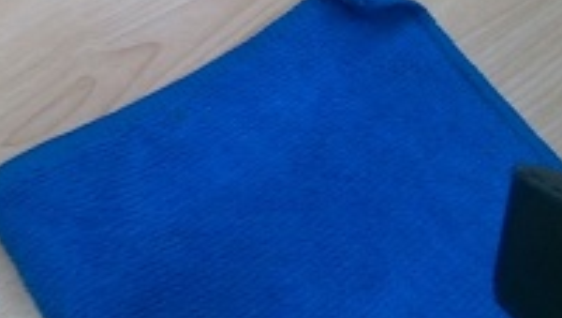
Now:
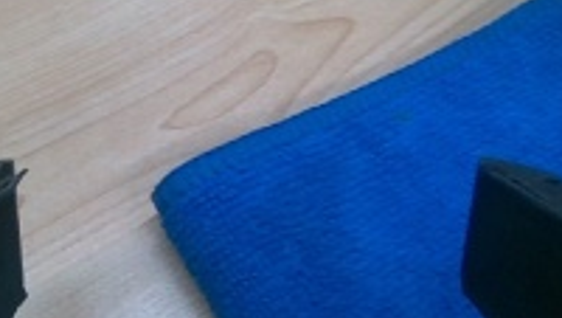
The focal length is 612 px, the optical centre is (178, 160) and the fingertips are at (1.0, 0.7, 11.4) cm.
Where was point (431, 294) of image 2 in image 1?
[194, 250]
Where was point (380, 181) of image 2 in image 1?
[158, 168]
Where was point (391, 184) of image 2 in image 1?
[168, 169]
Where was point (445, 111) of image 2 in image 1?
[218, 107]
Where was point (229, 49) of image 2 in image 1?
[58, 78]
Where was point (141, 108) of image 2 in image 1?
out of view
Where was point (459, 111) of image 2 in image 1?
[231, 106]
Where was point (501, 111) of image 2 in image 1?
[266, 102]
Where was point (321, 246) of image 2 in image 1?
[98, 220]
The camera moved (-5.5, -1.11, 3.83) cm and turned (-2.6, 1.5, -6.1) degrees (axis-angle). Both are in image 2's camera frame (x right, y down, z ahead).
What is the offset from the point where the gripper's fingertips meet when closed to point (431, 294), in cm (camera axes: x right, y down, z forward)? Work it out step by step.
In image 1: (194, 250)
Lens distortion: small
Corrected for the turn = (194, 250) rotated by (2.6, -1.5, 6.1) degrees = (170, 222)
Shift in x = 170 − 431 = -261 px
Pixels from centre = 170 − 178 = -8 px
Depth = (focal length × move right − pixels from centre × move ahead) / shift = (612 × (-5.5) − (-8) × 3.83) / (-261) = (-3366 − (-30.64)) / (-261) = -3335.36 / (-261) = 12.8 cm
Right of the camera = (x − centre x) × depth / focal length = (431 − 178) × 12.8 / 612 = 5.3 cm
Down from the camera = (y − centre y) × depth / focal length = (294 − 160) × 12.8 / 612 = 2.8 cm
Offset = (right, down, depth) − fingertips = (5.3, 2.8, 12.8) − (1.0, 0.7, 11.4) = (4.3, 2.1, 1.4) cm
Would the fingertips close on that exact spot? no
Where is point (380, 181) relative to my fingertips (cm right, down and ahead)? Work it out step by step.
In image 1: (158, 168)
Lens distortion: small
Corrected for the turn = (158, 168) rotated by (2.6, -1.5, 6.1) degrees = (143, 137)
Shift in x = 143 − 380 = -237 px
Pixels from centre = 143 − 178 = -35 px
Depth = (focal length × move right − pixels from centre × move ahead) / shift = (612 × (-5.5) − (-35) × 3.83) / (-237) = (-3366 − (-134.05)) / (-237) = -3231.95 / (-237) = 13.6 cm
Right of the camera = (x − centre x) × depth / focal length = (380 − 178) × 13.6 / 612 = 4.5 cm
Down from the camera = (y − centre y) × depth / focal length = (181 − 160) × 13.6 / 612 = 0.5 cm
Offset = (right, down, depth) − fingertips = (4.5, 0.5, 13.6) − (1.0, 0.7, 11.4) = (3.5, -0.2, 2.2) cm
Would the fingertips close on that exact spot? no
